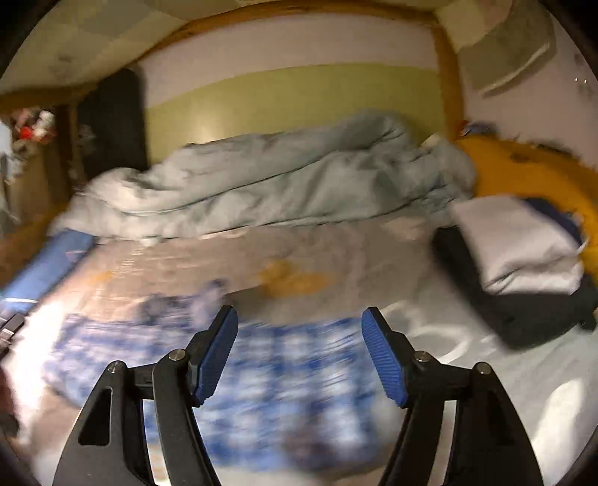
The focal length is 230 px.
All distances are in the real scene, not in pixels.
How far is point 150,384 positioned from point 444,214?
0.714 m

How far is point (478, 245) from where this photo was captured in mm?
260

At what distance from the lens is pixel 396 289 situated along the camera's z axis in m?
0.353

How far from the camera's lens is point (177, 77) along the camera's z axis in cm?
72.4

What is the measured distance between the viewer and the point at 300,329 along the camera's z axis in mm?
316

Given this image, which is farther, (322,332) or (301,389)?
(322,332)

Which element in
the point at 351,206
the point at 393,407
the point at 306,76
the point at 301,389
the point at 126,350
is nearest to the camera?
the point at 393,407

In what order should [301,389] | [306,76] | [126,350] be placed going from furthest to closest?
[306,76], [126,350], [301,389]

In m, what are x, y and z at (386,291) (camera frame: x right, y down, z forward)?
(0.147, 0.068, 0.352)

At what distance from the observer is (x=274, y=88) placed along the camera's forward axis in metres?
0.783

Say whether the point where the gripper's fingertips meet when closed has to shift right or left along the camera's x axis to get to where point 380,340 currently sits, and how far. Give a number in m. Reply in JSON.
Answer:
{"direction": "right", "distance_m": 0.035}

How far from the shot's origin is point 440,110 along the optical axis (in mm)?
801

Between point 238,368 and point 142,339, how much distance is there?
0.648 ft

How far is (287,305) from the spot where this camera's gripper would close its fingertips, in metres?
0.244

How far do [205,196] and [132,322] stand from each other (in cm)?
41.3

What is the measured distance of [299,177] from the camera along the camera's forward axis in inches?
24.53

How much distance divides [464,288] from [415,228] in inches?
10.57

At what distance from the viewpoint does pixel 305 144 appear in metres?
0.637

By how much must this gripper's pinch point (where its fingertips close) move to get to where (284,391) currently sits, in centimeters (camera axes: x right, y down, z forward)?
(-1.5, 12.7, 10.0)

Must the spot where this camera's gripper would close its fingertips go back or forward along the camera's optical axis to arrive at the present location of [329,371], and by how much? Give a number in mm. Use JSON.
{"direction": "forward", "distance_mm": 117}

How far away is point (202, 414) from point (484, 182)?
0.842m

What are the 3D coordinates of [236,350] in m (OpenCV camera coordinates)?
(-0.083, 0.139, 0.289)

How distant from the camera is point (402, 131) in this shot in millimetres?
759

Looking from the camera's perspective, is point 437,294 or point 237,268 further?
point 237,268

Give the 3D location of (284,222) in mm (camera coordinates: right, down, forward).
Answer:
(-34, -74, 620)

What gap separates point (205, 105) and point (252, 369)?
101.2cm

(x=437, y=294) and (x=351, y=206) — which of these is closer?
(x=437, y=294)
